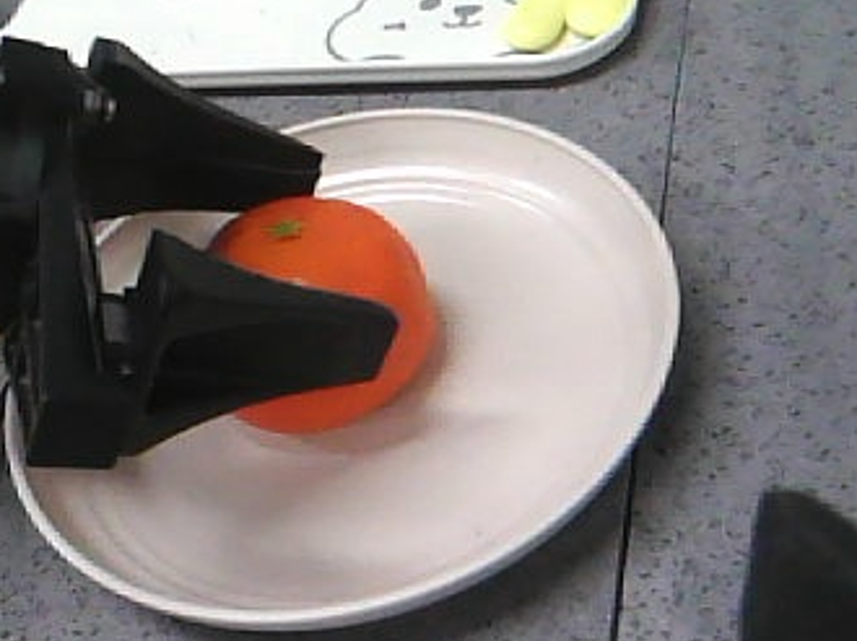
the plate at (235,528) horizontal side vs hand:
Left
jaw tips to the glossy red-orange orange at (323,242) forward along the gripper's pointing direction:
22.7 cm
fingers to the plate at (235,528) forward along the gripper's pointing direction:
20.7 cm
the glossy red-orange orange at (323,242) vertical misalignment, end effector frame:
4.7 cm down
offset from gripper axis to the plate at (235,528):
3.0 cm to the left, 12.5 cm down
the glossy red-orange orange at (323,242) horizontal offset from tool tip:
0.5 cm to the left
